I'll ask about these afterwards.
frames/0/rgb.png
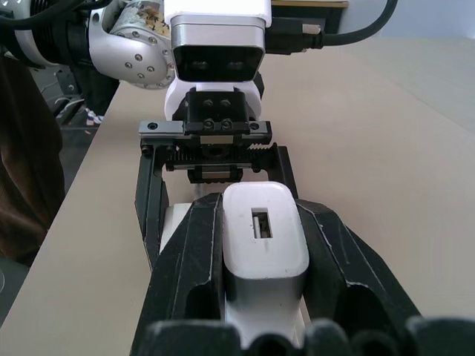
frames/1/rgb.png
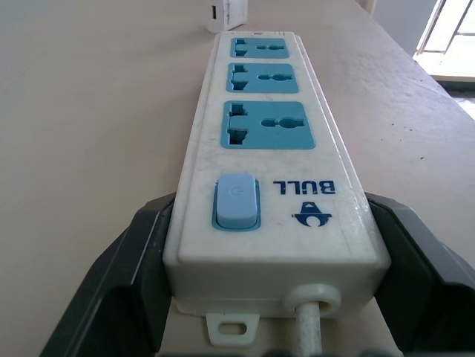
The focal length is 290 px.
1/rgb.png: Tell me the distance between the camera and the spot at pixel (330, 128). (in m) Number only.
0.109
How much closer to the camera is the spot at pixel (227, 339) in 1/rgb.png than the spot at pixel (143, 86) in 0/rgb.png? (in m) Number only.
0.147
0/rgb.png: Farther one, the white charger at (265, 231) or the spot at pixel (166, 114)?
spot at pixel (166, 114)
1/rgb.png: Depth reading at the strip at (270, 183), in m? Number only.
0.088
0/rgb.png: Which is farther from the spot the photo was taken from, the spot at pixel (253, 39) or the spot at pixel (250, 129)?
spot at pixel (250, 129)
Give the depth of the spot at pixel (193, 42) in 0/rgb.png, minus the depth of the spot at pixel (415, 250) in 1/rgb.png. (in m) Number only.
0.054
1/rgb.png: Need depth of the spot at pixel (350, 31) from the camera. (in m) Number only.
0.278
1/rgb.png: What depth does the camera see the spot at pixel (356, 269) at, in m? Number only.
0.071
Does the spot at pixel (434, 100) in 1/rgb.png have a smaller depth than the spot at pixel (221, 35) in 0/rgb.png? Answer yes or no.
no
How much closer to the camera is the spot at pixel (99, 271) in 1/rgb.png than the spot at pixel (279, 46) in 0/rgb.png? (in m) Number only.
0.102
